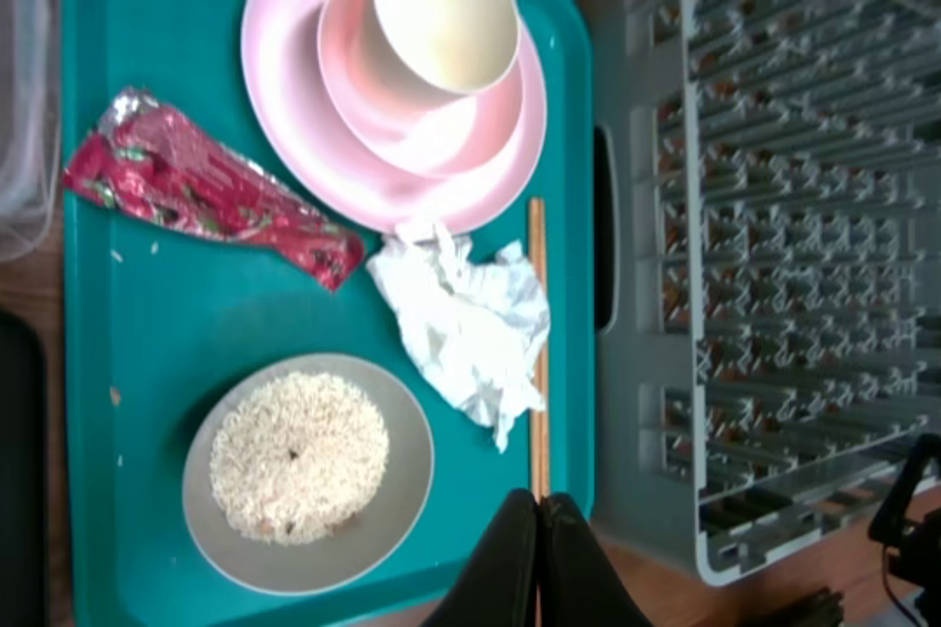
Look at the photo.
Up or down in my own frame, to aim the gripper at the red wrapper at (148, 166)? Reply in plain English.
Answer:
It's up in the gripper's frame.
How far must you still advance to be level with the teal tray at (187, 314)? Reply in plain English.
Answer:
7.5 inches or so.
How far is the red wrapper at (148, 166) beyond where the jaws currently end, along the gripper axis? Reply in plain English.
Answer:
7.5 inches ahead.
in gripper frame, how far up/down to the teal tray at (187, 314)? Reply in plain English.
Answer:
Shift 2.2 inches down.
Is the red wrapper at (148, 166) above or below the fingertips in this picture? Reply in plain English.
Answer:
In the picture, the red wrapper at (148, 166) is above the fingertips.
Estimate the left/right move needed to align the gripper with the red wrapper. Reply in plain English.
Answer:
From here, 7.1 inches to the left.
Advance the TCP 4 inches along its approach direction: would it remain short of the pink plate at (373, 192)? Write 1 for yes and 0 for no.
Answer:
1
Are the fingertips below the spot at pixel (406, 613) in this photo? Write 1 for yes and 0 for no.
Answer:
0.
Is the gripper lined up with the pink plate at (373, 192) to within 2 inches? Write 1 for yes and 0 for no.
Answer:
0
